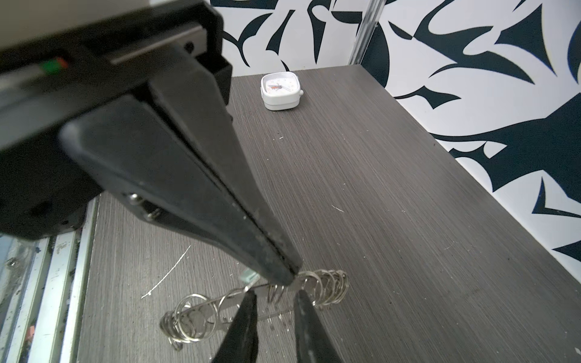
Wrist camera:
Determine whether the white clock is wider than 7 centimetres.
A: Yes B: No
A: Yes
